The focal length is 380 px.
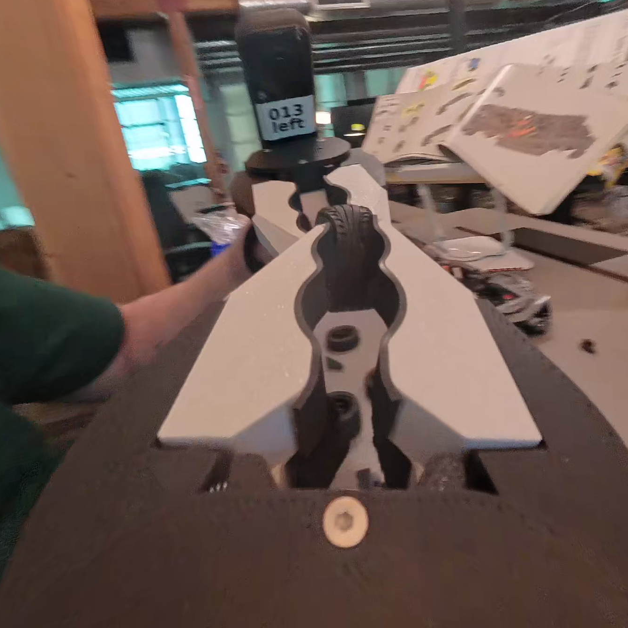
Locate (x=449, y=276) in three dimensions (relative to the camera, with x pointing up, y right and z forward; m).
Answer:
(0.011, 0.037, 0.098)

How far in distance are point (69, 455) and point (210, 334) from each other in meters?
0.031

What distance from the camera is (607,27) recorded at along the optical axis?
47.7cm

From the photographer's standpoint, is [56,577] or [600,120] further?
[600,120]

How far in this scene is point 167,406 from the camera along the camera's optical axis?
7.4 cm

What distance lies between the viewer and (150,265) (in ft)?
2.911

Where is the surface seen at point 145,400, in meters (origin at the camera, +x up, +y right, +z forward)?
(-0.015, -0.030, 0.075)

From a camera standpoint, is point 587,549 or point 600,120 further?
point 600,120

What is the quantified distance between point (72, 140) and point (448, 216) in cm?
87.8

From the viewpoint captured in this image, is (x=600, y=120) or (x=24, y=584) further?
(x=600, y=120)

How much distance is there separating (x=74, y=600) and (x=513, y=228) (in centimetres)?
90.9

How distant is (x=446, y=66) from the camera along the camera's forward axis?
2.270ft

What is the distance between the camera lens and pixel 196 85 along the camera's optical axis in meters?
4.701

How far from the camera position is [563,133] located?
1.538 feet

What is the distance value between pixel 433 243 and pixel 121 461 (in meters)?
0.790

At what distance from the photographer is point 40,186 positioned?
75.3 centimetres

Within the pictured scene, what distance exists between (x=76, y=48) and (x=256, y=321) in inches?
34.33

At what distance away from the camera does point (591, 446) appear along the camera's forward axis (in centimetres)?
6.2

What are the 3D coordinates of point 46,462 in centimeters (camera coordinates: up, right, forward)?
(-11.4, -21.4, 35.3)

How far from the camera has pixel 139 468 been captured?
6.6 centimetres

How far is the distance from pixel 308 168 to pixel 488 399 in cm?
20.2
